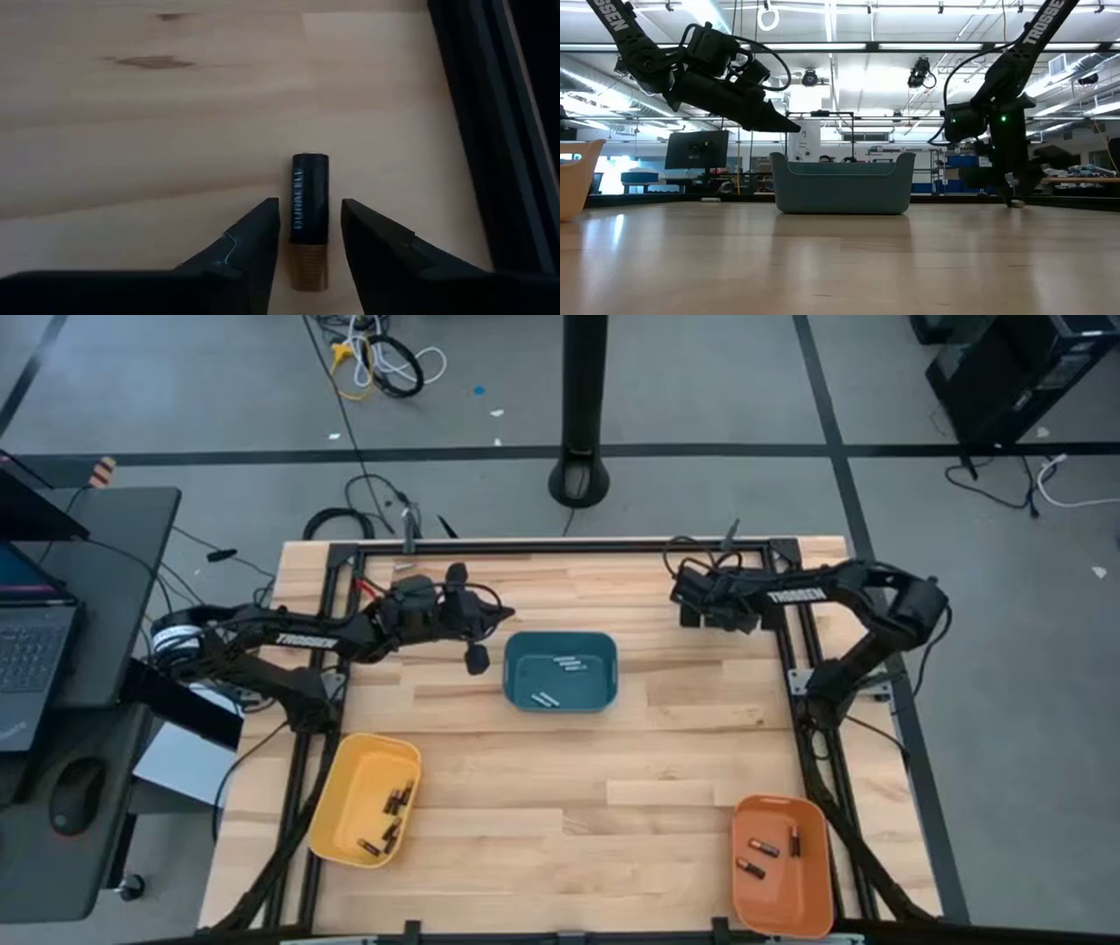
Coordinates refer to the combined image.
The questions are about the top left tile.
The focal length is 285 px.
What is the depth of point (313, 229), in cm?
9.8
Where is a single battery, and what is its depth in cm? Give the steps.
Location: (308, 217)
Endpoints: (308, 292), (310, 153)
Size in the image = √((310 − 308)² + (292 − 153)²) = 139 px
Real size ≈ 4.9 cm
Distance = focal length × real size ÷ size in the image = 285 × 4.9 ÷ 139 = 10.0 cm
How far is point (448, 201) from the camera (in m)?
0.120
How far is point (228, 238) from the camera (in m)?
0.071
